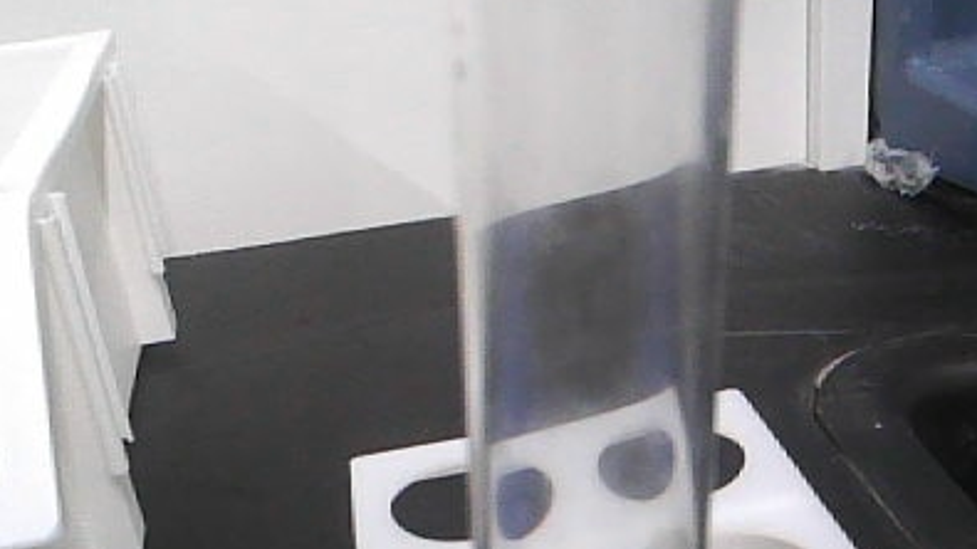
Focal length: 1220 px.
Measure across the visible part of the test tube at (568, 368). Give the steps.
Real size: about 1.9 cm
Edges: (466, 368), (713, 368)
Size in pixels = 713 - 466 = 247 px
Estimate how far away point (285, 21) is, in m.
0.515
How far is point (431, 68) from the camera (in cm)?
53.5
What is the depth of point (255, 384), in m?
0.433
